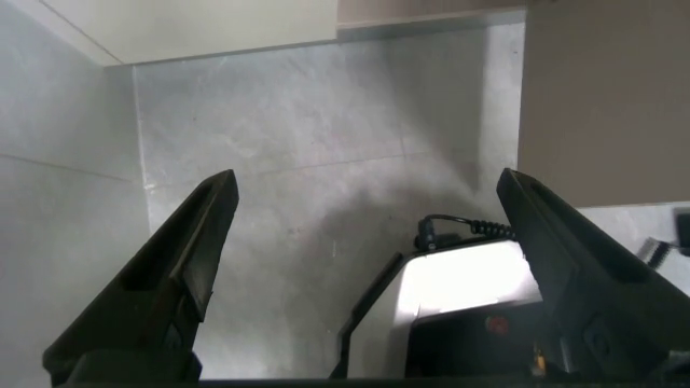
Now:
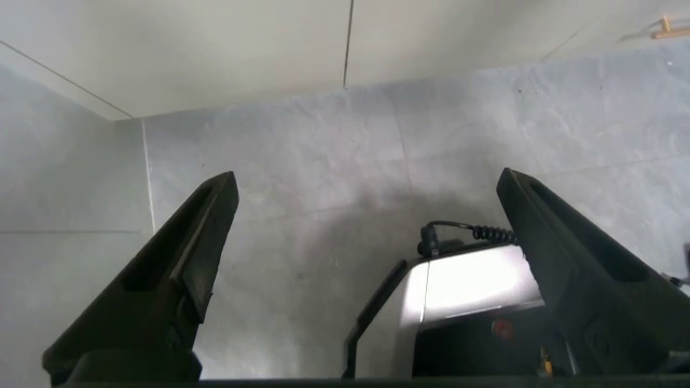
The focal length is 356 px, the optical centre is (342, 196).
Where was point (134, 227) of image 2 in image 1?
[124, 176]
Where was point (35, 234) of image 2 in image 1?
[20, 161]
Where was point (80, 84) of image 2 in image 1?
[67, 16]
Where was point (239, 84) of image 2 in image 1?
[231, 26]
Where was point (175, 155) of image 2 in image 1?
[167, 108]
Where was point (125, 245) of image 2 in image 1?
[115, 191]
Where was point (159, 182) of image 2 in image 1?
[150, 135]
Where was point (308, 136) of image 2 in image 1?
[302, 92]
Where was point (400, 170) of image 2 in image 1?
[393, 129]
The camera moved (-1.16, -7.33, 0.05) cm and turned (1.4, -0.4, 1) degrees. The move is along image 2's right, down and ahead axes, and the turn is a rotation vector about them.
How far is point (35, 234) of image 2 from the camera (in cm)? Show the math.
Same point in image 1: (20, 161)
Lens distortion: small
With the camera's turn undone = (20, 161) rotated by (-1.4, 0.4, -1) degrees = (25, 176)
Shift in y = 176 - 234 = -58 px
Pixels from centre = 176 - 196 = -20 px
Depth = (focal length * move down - pixels from centre * move ahead) / shift = (356 * (-7.33) - (-20) * 0.05) / (-58) = (-2609.48 - (-1)) / (-58) = -2608.48 / (-58) = 45.0 cm
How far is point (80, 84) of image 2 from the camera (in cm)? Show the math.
Same point in image 1: (67, 16)
Lens distortion: small
With the camera's turn undone = (67, 16) rotated by (-1.4, 0.4, -1) degrees = (71, 32)
Shift in y = 32 - 84 = -52 px
Pixels from centre = 32 - 196 = -164 px
Depth = (focal length * move down - pixels from centre * move ahead) / shift = (356 * (-7.33) - (-164) * 0.05) / (-52) = (-2609.48 - (-8.2)) / (-52) = -2601.28 / (-52) = 50.0 cm
